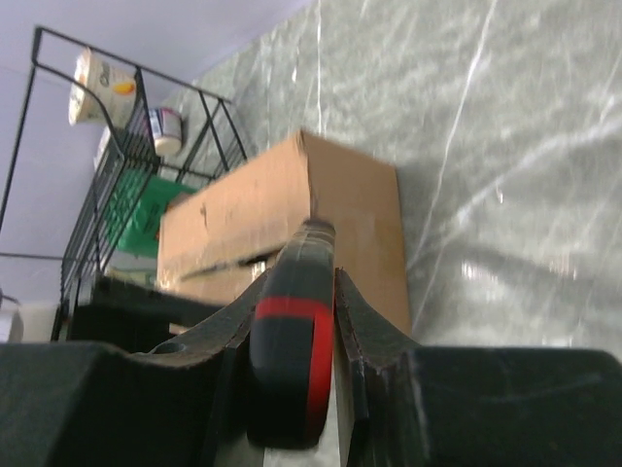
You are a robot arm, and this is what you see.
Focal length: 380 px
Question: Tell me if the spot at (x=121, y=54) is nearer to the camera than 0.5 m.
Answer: No.

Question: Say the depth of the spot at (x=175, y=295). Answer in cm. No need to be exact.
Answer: Approximately 28 cm.

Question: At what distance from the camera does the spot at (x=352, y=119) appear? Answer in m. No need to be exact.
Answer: About 0.39 m from the camera.

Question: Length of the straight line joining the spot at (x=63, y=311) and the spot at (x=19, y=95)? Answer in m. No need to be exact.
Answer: roughly 0.70 m

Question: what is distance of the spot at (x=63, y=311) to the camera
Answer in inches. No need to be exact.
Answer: 10 in, roughly.

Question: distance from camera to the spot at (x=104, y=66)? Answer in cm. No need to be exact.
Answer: Close to 44 cm.

